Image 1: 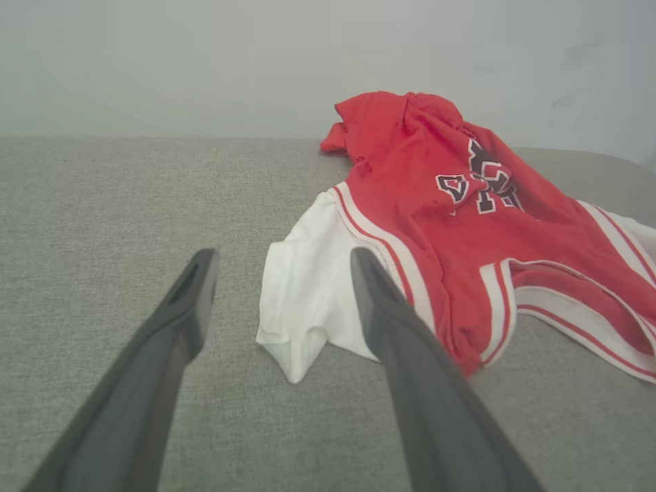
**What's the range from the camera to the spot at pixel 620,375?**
21.5 cm

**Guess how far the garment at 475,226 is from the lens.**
28.0 cm

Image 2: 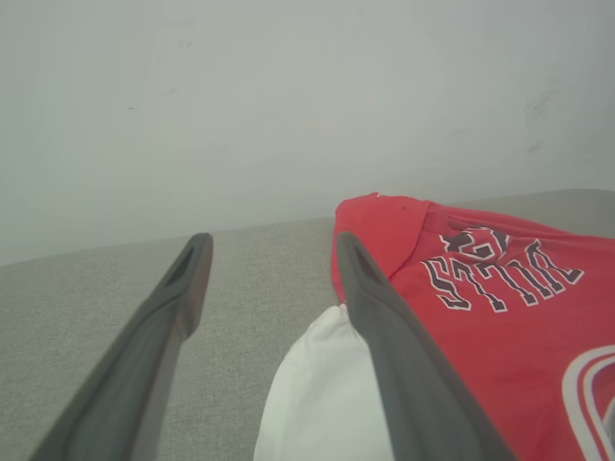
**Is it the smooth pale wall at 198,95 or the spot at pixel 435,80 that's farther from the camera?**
the spot at pixel 435,80

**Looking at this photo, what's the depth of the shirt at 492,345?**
26.1 cm

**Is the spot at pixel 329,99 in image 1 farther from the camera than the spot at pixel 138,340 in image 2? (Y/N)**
Y

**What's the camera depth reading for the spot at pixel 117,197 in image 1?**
25.2 cm

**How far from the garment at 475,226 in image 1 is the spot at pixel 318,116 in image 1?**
40.2 cm

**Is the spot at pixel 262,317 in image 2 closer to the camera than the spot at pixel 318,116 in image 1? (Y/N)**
Y

